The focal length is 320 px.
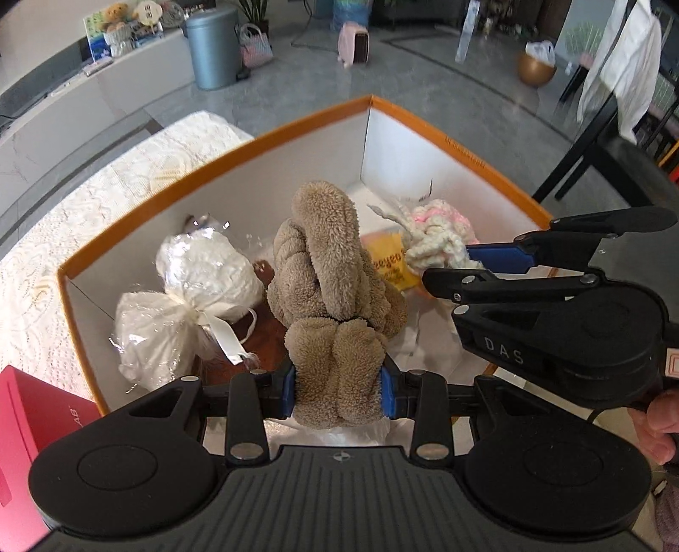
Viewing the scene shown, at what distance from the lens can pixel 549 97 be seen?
5.180 feet

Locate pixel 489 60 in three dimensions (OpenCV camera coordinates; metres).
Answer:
(1.122, -1.711, 1.782)

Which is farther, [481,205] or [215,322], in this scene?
[481,205]

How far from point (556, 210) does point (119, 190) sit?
1241 mm

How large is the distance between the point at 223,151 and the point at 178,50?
1.328 meters

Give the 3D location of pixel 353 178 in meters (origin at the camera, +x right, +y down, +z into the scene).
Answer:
(0.011, -0.110, 0.316)

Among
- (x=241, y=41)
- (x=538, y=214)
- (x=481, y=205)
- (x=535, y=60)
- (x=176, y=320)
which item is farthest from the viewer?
(x=535, y=60)

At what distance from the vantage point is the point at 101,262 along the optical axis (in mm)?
157

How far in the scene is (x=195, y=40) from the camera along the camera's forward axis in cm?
97.9

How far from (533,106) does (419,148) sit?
184.2 cm

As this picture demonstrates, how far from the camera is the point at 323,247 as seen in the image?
0.119m

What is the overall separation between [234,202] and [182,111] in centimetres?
127.3

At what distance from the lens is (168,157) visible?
1.111 ft

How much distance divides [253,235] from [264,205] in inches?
1.13

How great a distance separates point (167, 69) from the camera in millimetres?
1073

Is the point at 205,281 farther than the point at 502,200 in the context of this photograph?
No

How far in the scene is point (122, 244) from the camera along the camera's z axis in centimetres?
16.5

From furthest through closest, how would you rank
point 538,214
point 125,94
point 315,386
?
1. point 125,94
2. point 538,214
3. point 315,386

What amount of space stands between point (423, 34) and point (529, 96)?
3.467 ft

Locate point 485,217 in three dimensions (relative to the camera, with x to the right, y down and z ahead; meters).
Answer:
(0.124, -0.059, 0.254)

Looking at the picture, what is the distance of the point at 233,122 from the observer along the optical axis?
1.053 m

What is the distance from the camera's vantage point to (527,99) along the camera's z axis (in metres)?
1.475

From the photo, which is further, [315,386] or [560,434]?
[315,386]
